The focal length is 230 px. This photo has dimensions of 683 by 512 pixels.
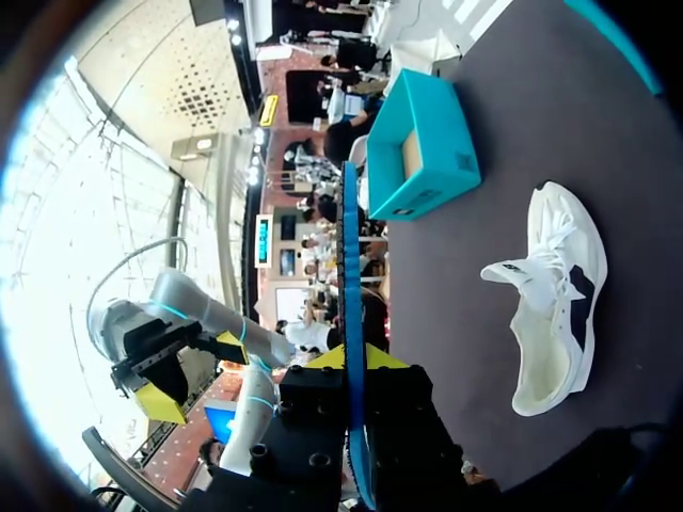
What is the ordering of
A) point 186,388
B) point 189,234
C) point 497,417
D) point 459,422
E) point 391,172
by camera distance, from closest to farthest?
point 186,388, point 497,417, point 459,422, point 391,172, point 189,234

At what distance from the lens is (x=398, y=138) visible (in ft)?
2.248

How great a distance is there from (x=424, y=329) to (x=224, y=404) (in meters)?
1.305

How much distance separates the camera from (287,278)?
6.380 metres

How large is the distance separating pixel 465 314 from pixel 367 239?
2.378 metres

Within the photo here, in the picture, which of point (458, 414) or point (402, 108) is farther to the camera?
point (402, 108)

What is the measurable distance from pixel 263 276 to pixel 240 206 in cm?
222.8

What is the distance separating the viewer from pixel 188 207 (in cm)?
482.0

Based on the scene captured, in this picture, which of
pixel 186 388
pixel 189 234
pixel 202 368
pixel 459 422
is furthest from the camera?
pixel 189 234

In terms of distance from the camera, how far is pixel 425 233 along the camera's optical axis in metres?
0.634

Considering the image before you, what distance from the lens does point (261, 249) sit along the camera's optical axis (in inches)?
245.56

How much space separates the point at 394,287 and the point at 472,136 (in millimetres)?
641

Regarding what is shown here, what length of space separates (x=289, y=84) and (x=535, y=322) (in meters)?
6.413

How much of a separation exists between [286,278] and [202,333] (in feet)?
21.206

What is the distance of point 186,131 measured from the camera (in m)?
4.038

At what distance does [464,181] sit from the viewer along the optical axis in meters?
0.386

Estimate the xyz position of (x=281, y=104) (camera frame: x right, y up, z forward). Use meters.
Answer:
(-2.094, 4.395, 4.853)

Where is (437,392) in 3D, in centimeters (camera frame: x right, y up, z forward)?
(22.8, -36.9, 53.4)

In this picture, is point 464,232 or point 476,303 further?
point 464,232

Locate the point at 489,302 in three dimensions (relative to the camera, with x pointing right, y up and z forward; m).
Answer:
(0.258, -0.078, 0.379)

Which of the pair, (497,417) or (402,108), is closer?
(497,417)

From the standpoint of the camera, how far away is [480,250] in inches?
15.92

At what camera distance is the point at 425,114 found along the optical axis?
36.4 cm
